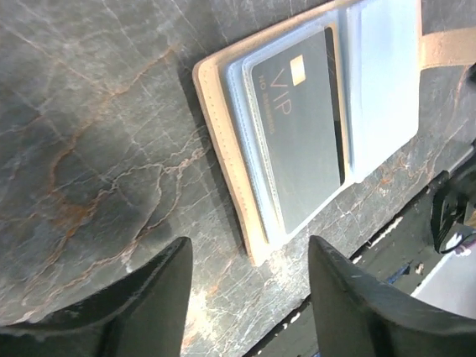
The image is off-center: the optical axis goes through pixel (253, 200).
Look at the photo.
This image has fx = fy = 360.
How far is the black VIP credit card from the closed-fingertip point along each camera axis (x right, y up, z backward)? Report x, y, z in cm, measured from the fingertips.
Answer: (1.9, 7.1, -0.5)
